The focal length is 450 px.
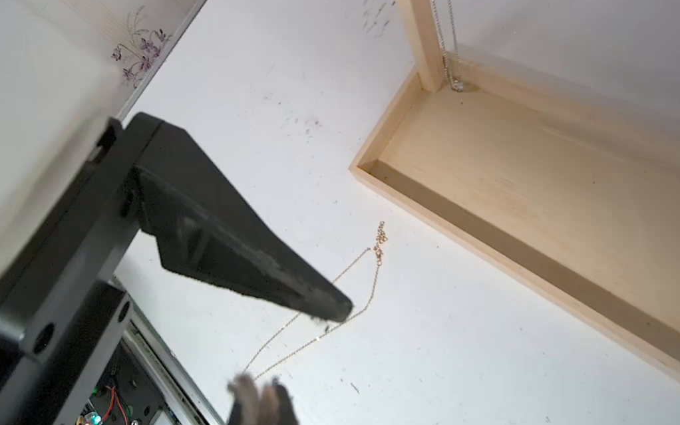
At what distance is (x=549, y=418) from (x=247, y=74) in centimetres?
46.5

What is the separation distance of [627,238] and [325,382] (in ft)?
0.925

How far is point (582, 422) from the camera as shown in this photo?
1.319 ft

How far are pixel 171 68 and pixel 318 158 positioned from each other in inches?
11.60

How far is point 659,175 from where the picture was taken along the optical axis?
16.78 inches

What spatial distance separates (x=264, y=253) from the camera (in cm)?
13.7

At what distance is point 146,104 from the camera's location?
0.631 meters

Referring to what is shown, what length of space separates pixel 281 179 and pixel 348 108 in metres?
0.112

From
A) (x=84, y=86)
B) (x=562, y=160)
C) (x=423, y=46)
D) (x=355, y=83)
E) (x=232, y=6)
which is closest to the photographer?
(x=84, y=86)

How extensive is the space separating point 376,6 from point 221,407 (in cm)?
46.8

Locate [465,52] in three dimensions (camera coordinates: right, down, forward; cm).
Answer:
(13.1, -16.5, 50.6)

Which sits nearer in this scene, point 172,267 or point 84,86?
point 84,86

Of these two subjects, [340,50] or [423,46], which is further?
[340,50]

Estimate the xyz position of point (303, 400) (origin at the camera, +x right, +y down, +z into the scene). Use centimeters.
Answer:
(-4.0, 16.7, 46.0)

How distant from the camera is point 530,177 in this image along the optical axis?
0.454m

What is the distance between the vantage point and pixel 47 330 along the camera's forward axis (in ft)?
0.356

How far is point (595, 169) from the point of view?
44.1 cm

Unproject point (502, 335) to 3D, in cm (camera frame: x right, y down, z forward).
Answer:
(13.1, 9.4, 43.0)

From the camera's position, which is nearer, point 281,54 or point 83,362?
point 83,362

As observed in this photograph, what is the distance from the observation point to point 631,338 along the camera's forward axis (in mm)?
376

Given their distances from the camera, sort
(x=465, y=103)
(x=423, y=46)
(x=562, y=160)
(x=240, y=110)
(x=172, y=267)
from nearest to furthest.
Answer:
(x=172, y=267), (x=423, y=46), (x=562, y=160), (x=465, y=103), (x=240, y=110)

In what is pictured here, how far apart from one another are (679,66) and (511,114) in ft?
0.443

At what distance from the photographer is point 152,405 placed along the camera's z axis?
19.27 inches
